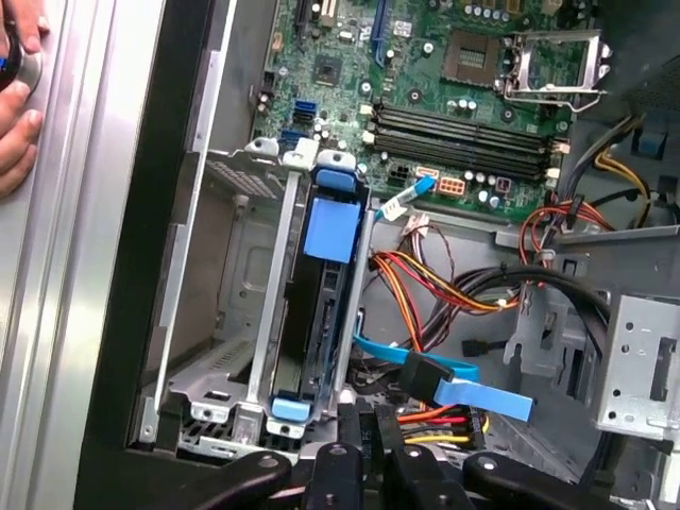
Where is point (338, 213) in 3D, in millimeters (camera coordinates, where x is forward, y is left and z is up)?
(190, 1, 22)

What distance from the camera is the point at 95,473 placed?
17.4cm

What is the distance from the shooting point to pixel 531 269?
0.28 metres

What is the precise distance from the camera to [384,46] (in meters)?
0.33

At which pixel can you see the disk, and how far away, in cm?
(319,319), 19.5 cm

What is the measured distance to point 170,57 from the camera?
0.17 m

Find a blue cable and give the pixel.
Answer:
(446, 385)

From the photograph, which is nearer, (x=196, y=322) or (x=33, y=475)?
(x=196, y=322)

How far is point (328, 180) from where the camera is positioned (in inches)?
7.28

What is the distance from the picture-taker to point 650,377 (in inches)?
7.27

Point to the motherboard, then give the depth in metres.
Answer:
(446,96), 0.329 metres

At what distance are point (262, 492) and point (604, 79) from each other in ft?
1.14

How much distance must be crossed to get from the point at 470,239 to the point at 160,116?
0.25 meters

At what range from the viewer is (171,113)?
174 millimetres

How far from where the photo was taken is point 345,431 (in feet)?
0.43

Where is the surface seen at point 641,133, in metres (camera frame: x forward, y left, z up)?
(0.337, -0.244, 0.103)

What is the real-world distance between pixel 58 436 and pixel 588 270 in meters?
0.43

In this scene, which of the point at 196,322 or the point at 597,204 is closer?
the point at 196,322

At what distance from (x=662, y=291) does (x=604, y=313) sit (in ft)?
0.11

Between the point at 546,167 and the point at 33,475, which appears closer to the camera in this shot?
the point at 546,167

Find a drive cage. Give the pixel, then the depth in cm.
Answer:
(287, 319), 19.4 cm
